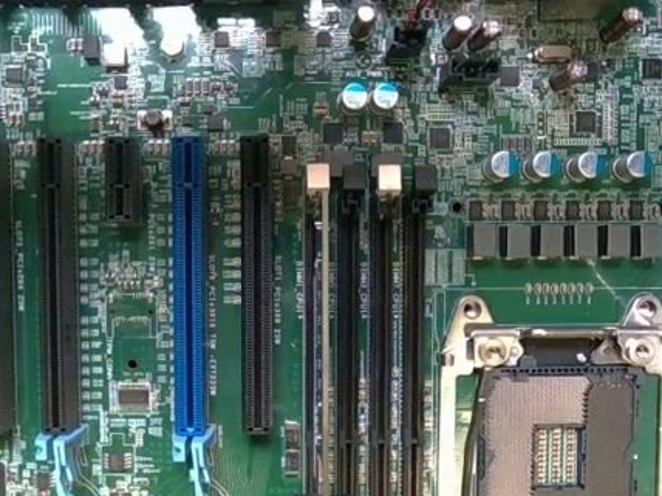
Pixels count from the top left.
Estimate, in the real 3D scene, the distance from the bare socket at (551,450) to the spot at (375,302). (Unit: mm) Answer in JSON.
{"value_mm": 74}
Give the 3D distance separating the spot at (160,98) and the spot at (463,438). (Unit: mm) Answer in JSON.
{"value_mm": 143}
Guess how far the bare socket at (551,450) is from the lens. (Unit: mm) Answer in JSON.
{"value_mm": 197}
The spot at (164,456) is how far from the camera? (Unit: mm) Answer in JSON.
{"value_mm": 186}
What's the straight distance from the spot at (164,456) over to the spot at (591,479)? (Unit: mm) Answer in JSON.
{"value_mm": 137}
